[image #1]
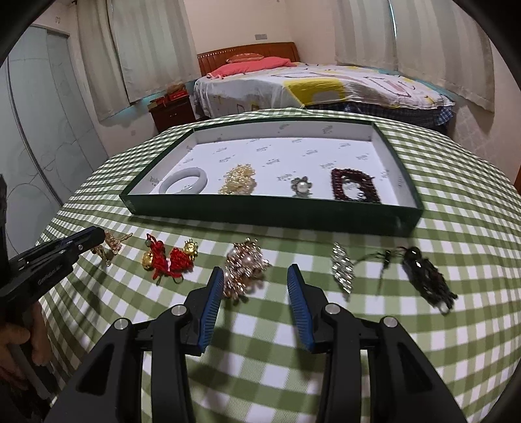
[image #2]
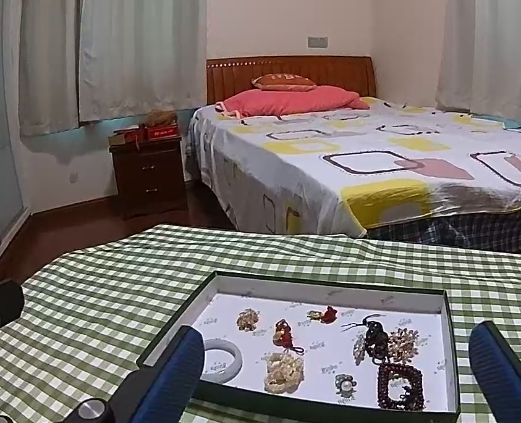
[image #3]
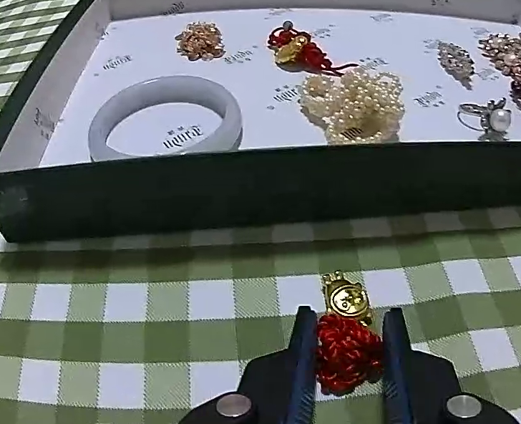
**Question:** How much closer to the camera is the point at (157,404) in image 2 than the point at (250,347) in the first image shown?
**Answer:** 2.4 centimeters

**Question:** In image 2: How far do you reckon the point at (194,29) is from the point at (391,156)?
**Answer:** 192.7 centimeters

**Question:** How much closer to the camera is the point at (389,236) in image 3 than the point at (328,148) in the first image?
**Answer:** 11.1 centimeters

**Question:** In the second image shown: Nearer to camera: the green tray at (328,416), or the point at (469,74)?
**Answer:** the green tray at (328,416)

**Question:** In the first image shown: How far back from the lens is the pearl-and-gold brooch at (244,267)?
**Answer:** 13.9 centimeters

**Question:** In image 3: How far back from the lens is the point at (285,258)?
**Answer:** 14.9 centimeters

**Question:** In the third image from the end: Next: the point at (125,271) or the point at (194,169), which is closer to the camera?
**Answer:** the point at (125,271)

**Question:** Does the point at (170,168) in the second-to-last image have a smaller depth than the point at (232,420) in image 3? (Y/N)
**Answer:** N

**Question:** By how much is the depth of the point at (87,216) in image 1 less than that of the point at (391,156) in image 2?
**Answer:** 74.2 centimeters

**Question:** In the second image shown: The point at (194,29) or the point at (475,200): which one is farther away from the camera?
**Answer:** the point at (194,29)

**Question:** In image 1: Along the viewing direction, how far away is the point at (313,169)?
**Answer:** 23.0 centimeters

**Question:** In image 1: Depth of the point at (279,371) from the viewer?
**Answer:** 9.5 centimeters

